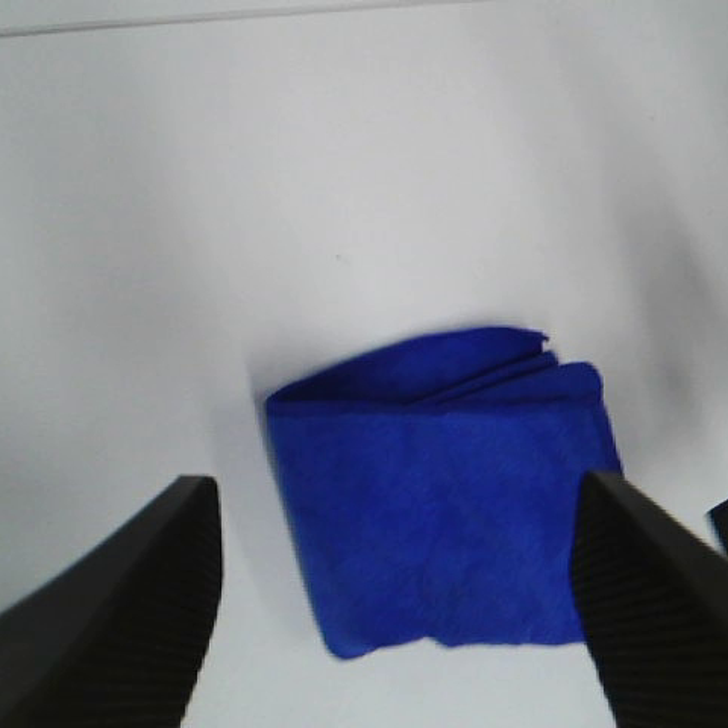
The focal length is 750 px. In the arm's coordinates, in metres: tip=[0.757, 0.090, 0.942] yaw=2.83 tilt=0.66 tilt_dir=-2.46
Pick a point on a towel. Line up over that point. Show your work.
Towel: pixel (446, 487)
Going straight down, the gripper lands at: (183, 484)
Error right in the picture ~ 0.109 m
Error up in the picture ~ 0.000 m
Picture right, in the arm's axes = (cos(yaw), sin(yaw)) = (cos(2.83), sin(2.83)) = (-0.952, 0.307)
Picture up, in the arm's axes = (-sin(yaw), cos(yaw)) = (-0.307, -0.952)
Move = error right * picture right + error up * picture up = 0.109 * (-0.952, 0.307) + 0.000 * (-0.307, -0.952) = (-0.104, 0.033) m
Goal = tip + move = (0.757, 0.090) + (-0.104, 0.033) = (0.653, 0.123) m
Length of the move = sqrt((-0.104)**2 + 0.033**2) = 0.109 m
Lined up before the move (within 0.02 m)? 0.109 >= 0.02, so no
